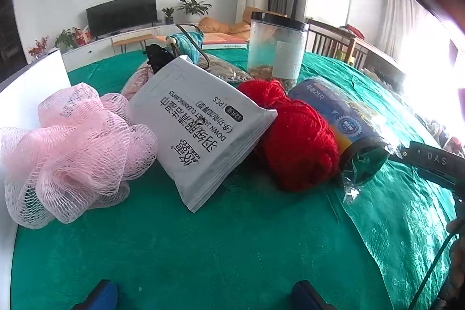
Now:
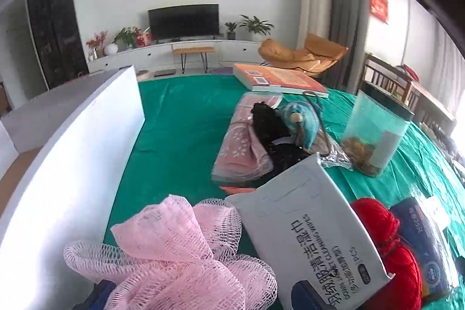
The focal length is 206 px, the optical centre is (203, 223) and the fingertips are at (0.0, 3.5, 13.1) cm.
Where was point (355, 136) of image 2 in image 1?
[263, 64]
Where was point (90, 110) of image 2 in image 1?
[21, 79]
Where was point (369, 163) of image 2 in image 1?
[272, 76]
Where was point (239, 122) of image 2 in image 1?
[142, 68]
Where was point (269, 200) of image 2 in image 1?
[145, 93]
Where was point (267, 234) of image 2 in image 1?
[145, 116]
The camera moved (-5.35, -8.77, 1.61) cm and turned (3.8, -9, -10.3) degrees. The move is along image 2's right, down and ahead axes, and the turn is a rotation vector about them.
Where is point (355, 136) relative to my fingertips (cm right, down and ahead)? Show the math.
Match in image 1: (263, 64)
Lens distortion: too large to triangulate
Depth by eye: about 19.4 cm
Right of the camera: about 19.5 cm
Down from the camera: about -11.2 cm
Offset = (right, down, depth) - fingertips = (19.5, -11.2, 19.4) - (0.0, 3.5, 13.1) = (19.5, -14.7, 6.3) cm
Would the fingertips close on that exact spot? no
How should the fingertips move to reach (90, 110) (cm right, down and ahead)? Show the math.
Match in image 1: (21, 79)
Lens distortion: too large to triangulate
Depth by eye: about 13.8 cm
Right of the camera: about -9.7 cm
Down from the camera: about -9.7 cm
Offset = (right, down, depth) - fingertips = (-9.7, -9.7, 13.8) - (0.0, 3.5, 13.1) = (-9.7, -13.2, 0.7) cm
Would the fingertips close on that exact spot? no
